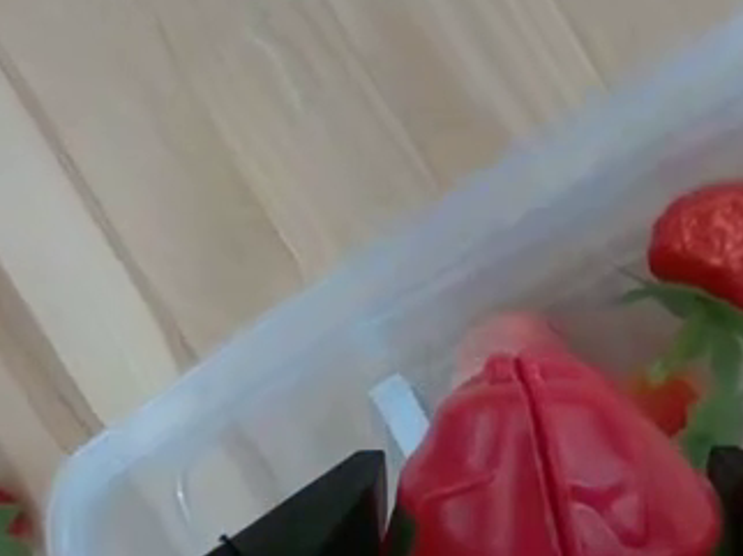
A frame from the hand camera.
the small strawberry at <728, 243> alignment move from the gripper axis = 37 mm to the right / 26 mm up
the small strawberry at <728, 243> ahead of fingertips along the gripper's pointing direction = 43 mm
